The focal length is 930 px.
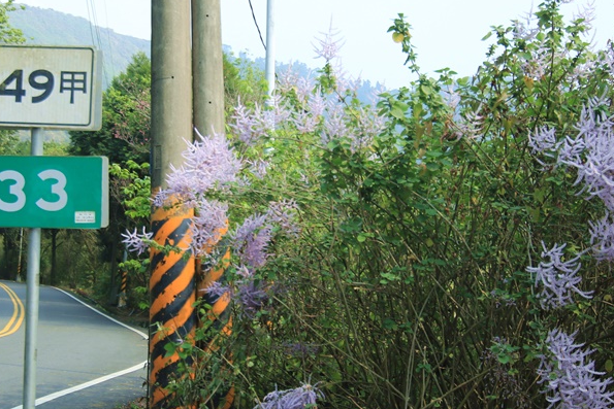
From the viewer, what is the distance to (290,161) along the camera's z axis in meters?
5.66

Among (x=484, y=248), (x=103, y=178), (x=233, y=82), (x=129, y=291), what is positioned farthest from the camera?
(x=129, y=291)

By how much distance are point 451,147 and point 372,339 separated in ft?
3.41

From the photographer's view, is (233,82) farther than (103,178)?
Yes

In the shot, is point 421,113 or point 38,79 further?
point 38,79

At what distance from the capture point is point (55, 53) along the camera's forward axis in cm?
553

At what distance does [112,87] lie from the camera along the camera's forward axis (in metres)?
29.1

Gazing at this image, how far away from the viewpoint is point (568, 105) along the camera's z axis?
14.3ft

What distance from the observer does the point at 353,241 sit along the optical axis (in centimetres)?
451

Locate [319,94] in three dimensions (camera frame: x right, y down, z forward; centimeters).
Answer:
(7, -60, 509)

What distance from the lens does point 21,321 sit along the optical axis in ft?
80.3

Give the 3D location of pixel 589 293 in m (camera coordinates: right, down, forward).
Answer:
(1.21, 0.38, 4.06)

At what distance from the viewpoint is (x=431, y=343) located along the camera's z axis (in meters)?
4.55

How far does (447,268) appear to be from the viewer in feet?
14.5

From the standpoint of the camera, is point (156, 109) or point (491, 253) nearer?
point (491, 253)

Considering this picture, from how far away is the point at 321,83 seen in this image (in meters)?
5.21

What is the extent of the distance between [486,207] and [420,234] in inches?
13.1

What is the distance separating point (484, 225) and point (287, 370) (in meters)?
1.39

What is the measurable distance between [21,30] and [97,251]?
31.7 meters

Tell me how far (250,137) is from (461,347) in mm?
1584

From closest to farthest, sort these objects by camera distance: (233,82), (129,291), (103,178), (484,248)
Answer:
(484,248) < (103,178) < (233,82) < (129,291)

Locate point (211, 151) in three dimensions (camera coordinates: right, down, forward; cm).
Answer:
(-50, -27, 481)

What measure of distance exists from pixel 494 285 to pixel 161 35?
3.02 metres
